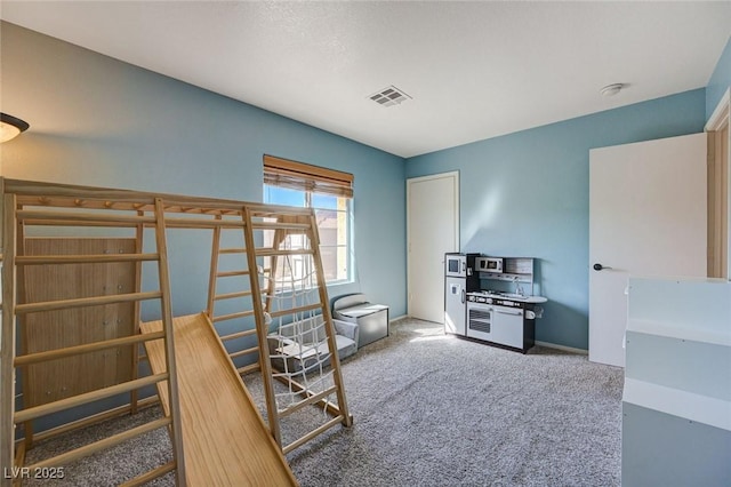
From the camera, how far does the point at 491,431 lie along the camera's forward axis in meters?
1.97

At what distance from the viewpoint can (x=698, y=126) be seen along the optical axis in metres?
2.67

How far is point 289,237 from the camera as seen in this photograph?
2.51 metres

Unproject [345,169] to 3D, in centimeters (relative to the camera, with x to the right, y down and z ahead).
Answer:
(-27, -99, 391)

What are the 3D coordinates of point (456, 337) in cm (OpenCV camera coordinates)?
(120, 125, 388)

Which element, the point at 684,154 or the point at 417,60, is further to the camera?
the point at 684,154

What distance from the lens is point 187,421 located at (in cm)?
155

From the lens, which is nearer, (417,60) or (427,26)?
(427,26)

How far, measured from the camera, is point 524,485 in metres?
1.54

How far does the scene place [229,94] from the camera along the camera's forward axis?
2.71m

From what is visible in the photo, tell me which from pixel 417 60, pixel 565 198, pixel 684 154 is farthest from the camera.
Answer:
pixel 565 198

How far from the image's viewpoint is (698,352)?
1420mm

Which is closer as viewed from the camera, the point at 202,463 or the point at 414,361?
the point at 202,463

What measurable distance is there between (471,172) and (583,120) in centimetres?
134

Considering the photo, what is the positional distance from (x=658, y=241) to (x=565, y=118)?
1596 mm

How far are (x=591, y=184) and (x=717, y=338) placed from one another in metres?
2.08

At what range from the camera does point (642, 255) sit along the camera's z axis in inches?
109

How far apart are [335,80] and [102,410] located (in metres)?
3.11

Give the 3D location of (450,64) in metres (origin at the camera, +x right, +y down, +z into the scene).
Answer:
(0.65, -1.38, 2.25)

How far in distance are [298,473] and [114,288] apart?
1730 mm

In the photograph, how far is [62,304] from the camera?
1.08m

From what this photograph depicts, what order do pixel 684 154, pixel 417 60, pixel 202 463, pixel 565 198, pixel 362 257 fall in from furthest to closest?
pixel 362 257 > pixel 565 198 > pixel 684 154 > pixel 417 60 > pixel 202 463

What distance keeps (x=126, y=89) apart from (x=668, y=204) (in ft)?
15.3
